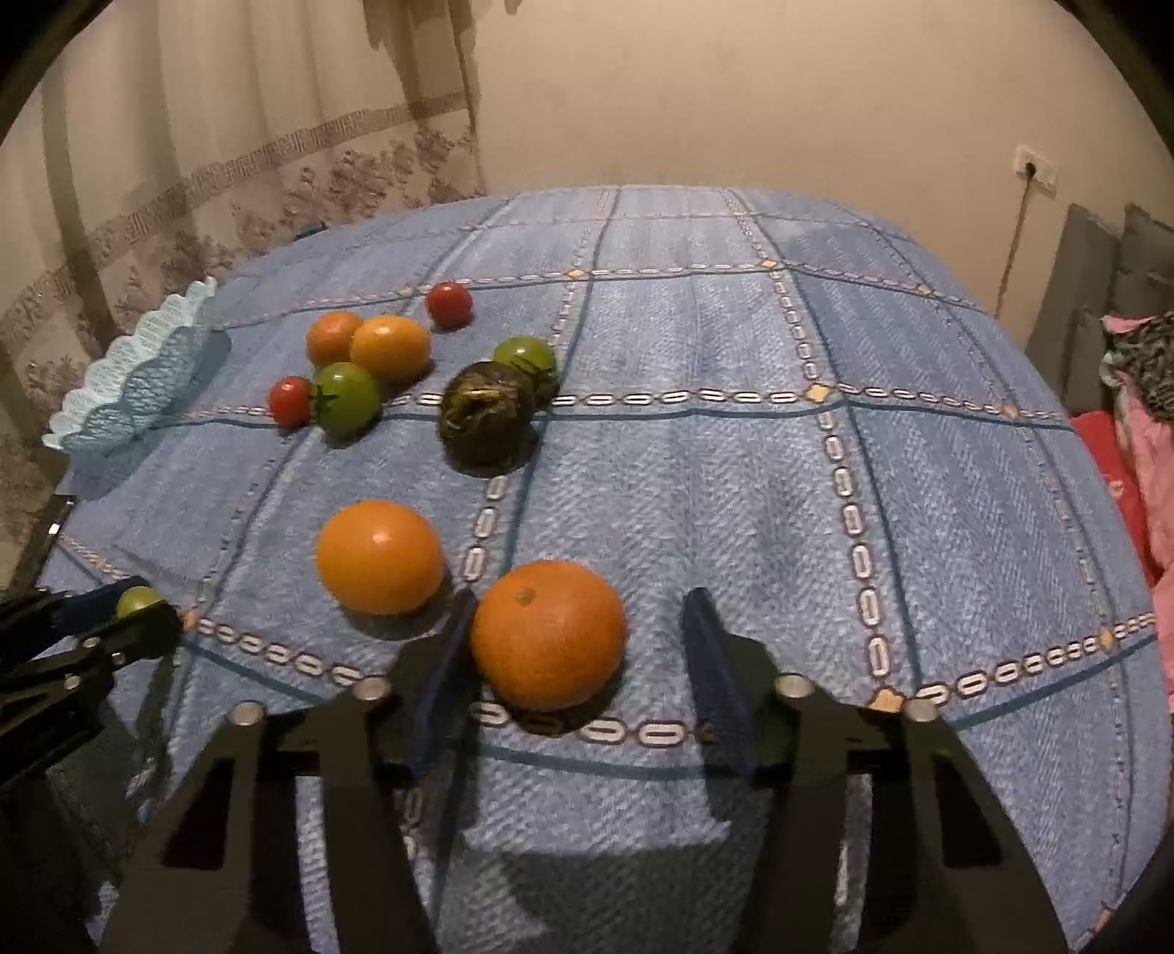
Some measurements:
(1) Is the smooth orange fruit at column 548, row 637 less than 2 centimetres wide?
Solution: No
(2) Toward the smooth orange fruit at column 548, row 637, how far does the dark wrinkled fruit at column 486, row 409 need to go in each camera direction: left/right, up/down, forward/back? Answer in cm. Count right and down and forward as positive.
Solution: (+2.7, +6.0, -6.4)
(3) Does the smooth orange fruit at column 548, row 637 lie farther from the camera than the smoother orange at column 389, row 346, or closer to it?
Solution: closer
